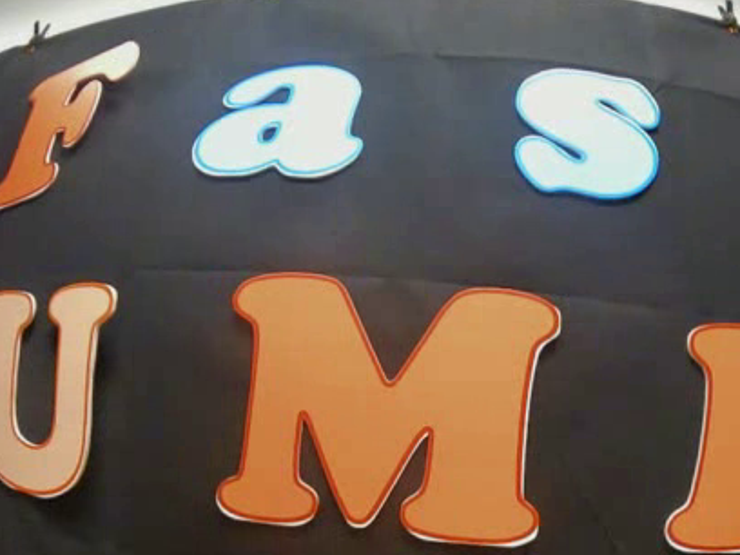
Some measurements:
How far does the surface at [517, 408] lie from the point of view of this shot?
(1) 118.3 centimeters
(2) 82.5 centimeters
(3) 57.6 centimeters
(3)
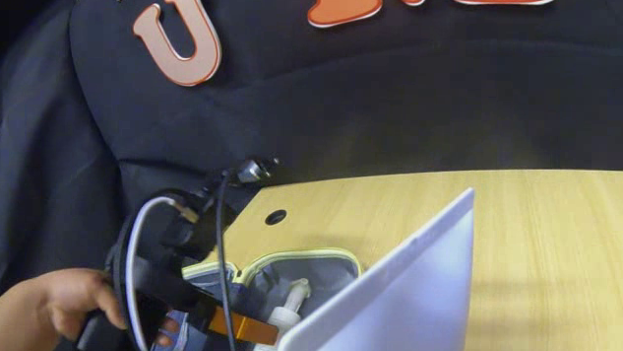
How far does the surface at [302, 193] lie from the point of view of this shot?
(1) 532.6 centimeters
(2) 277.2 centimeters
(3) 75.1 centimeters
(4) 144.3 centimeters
(3)
